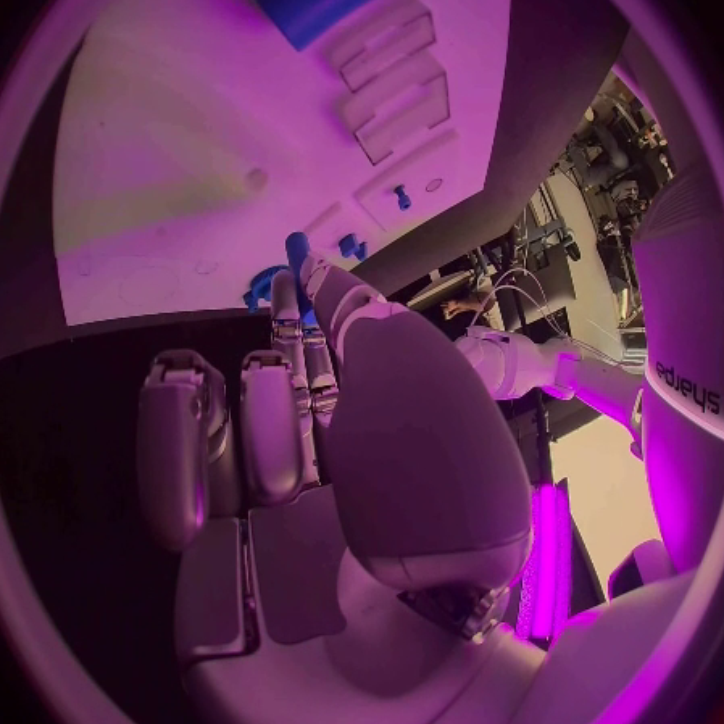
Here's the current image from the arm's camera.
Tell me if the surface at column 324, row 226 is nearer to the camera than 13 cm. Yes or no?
No

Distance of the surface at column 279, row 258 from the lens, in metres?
It's roughly 0.231 m from the lens.

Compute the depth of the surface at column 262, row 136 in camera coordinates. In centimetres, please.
The camera is 9.6 cm from the surface at column 262, row 136.

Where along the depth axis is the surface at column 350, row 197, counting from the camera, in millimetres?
Its depth is about 191 mm.

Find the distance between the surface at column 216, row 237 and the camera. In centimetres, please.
Roughly 14.8 cm.

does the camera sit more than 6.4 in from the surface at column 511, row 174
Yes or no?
Yes

